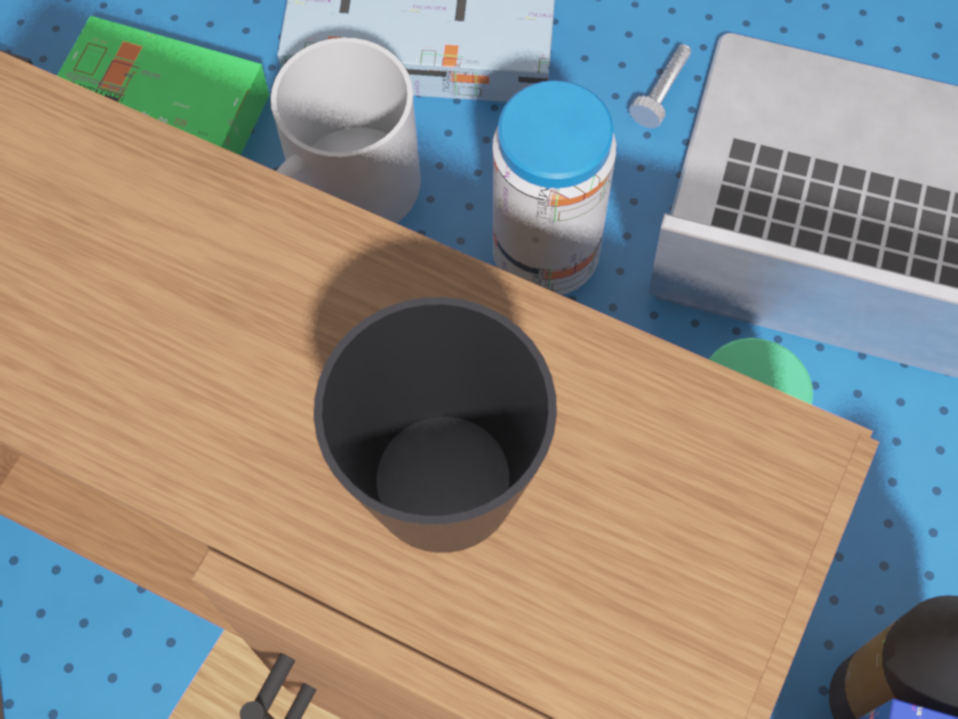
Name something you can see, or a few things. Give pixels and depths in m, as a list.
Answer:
- bolt (650, 105): 0.905 m
- jar (551, 184): 0.743 m

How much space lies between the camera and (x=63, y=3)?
0.973 m

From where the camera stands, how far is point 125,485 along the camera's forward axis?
540 millimetres

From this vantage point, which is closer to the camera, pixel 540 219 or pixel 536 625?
pixel 536 625

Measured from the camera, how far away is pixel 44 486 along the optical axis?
817 mm

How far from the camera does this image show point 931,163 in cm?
89.8

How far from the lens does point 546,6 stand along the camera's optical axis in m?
0.921

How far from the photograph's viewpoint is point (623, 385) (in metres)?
0.555

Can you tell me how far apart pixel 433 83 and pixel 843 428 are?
472 millimetres

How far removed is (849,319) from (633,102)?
24.0cm

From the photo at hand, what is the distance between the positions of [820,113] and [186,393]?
54.1 cm

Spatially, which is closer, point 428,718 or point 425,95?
point 428,718

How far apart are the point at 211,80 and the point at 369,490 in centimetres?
47.7

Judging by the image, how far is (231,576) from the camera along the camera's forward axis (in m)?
0.524

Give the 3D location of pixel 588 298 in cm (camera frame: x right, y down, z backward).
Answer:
(7.3, -4.1, -87.4)

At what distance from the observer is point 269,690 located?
0.597m

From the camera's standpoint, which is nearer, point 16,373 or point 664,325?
point 16,373

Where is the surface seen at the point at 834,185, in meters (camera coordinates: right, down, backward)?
(0.240, -0.117, -0.892)
